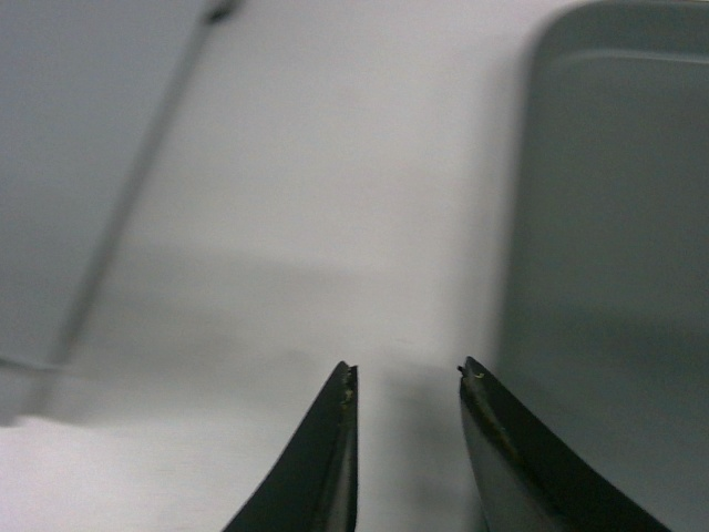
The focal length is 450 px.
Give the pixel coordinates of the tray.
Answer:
(620, 222)

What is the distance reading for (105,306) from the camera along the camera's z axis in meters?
0.142

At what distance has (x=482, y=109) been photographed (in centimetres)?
16.2

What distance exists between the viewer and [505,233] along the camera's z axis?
0.130 metres

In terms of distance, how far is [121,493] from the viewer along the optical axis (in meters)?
0.118

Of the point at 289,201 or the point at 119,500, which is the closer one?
the point at 119,500

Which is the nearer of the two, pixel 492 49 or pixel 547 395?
pixel 547 395

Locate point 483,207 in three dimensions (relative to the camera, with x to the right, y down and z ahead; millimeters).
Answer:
(41, -22, 148)

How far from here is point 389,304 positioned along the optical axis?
0.443ft

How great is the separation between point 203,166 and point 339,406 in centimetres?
11.4

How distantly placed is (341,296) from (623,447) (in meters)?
0.085

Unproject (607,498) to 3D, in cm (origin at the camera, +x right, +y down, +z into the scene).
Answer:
(3.5, 3.2, 6.2)

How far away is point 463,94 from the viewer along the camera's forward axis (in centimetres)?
16.4

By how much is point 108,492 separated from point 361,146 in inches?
5.10

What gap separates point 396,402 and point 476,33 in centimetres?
14.4

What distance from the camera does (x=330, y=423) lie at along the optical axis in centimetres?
7.5

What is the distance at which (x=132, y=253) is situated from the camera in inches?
5.84

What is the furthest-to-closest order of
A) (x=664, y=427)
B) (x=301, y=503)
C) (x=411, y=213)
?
(x=411, y=213)
(x=664, y=427)
(x=301, y=503)
